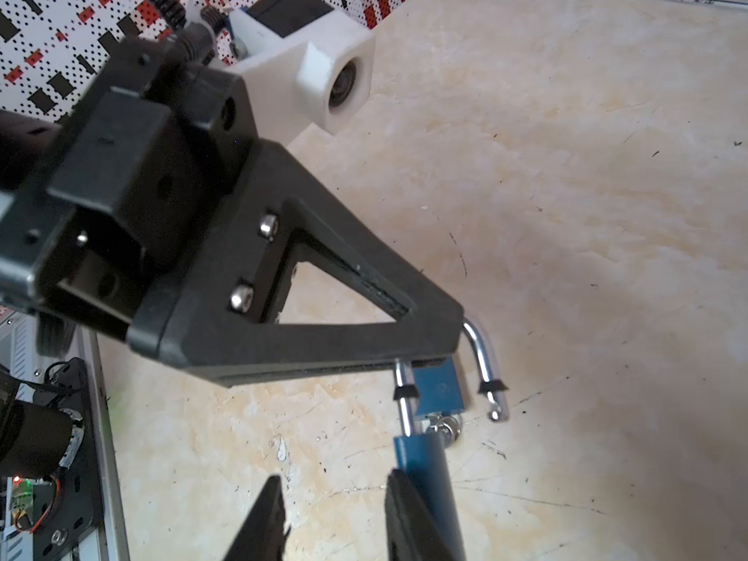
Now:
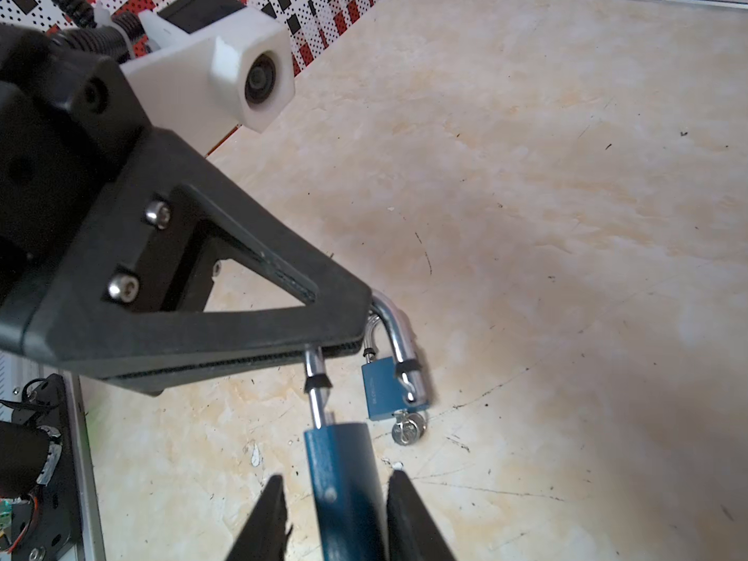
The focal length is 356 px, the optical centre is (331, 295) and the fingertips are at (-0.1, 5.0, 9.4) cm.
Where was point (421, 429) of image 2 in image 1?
[455, 433]
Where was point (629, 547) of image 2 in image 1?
out of view
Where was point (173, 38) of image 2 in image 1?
[266, 42]
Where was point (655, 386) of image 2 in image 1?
[704, 402]
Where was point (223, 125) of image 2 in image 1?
[299, 128]
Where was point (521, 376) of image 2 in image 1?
[560, 384]
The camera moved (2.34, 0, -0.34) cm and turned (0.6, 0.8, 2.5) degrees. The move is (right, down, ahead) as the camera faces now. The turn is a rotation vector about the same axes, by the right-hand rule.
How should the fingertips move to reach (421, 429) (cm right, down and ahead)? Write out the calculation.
Match in image 1: (455, 433)
Lens distortion: small
Without the rotation = (455, 433) rotated by (-0.6, -0.8, -2.5) degrees = (456, 431)
Shift in x = 456 − 421 = 35 px
Pixels from centre = 456 − 331 = 125 px
Depth = (focal length × move right − pixels from centre × move ahead) ÷ shift = (356 × 2.34 − 125 × (-0.34)) ÷ 35 = (833.04 − (-42.5)) ÷ 35 = 875.54 ÷ 35 = 25.0 cm
Right of the camera ≈ 6.3 cm
Down from the camera ≈ 8.9 cm
Offset = (right, down, depth) − fingertips = (6.3, 8.9, 25.0) − (-0.1, 5.0, 9.4) = (6.4, 3.9, 15.6) cm
Between the fingers? no
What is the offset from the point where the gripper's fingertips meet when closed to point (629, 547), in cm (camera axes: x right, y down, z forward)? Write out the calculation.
Match in image 1: out of view, so can't triangulate
Estimated depth ≈ 18.7 cm
Right of the camera ≈ 15.7 cm
Down from the camera ≈ 12.5 cm
Offset = (right, down, depth) − fingertips = (15.7, 12.5, 18.7) − (-0.1, 5.0, 9.4) = (15.8, 7.5, 9.3) cm
Between the fingers? no
